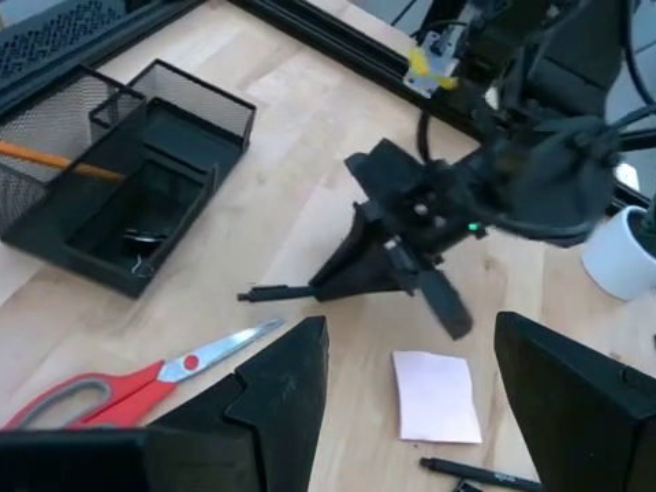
farther from camera: the point at (301, 119) or the point at (413, 254)? Answer in a sentence.
The point at (301, 119) is further away.

I'd like the distance from the camera to the point at (327, 23). Use cm. Tell me briefly.
About 63.5 cm.

Camera distance of the point at (93, 269) in cm? Tell me briefly.
Roughly 32.5 cm.

distance from the point at (413, 254) to the point at (219, 216) in cm? Tell me briefly.
18.8 cm or so.

Could you estimate how far the point at (219, 216) is from the camera in cm? Tell me briefly.
Looks like 41.1 cm.

Can you tell how far the point at (243, 55) is from the camera in cm? Answer in a sentence.
The camera is 55.7 cm from the point at (243, 55).

